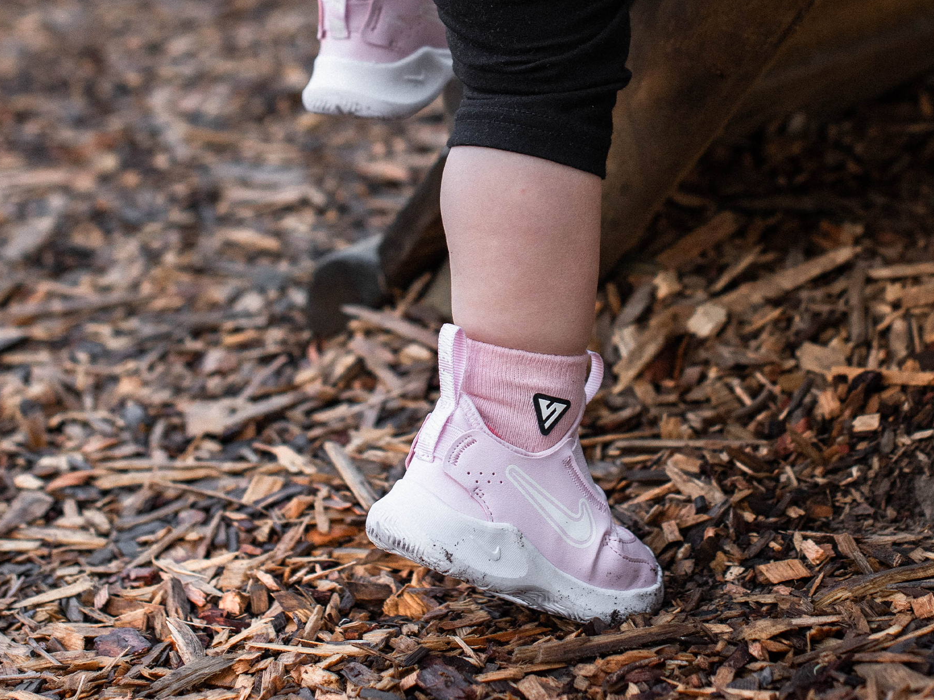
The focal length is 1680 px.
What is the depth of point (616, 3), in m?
0.724
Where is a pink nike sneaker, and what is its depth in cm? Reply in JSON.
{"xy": [513, 510], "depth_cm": 74.0}
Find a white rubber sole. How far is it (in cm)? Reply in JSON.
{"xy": [492, 559], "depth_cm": 73.0}
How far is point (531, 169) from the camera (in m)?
0.716
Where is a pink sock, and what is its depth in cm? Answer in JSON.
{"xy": [524, 393], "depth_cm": 73.6}
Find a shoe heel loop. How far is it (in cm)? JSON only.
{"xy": [446, 389], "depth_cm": 74.0}
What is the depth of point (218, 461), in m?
0.978
